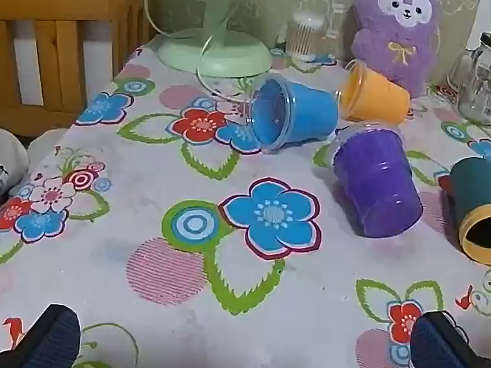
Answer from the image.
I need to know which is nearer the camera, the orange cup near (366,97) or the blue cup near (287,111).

Should be the blue cup.

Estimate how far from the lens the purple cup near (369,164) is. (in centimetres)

Roughly 32.2 cm.

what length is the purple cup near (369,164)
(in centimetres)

About 10.0 cm, I think.

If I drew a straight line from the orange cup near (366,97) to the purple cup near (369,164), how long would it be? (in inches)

Straight line: 6.5 in.

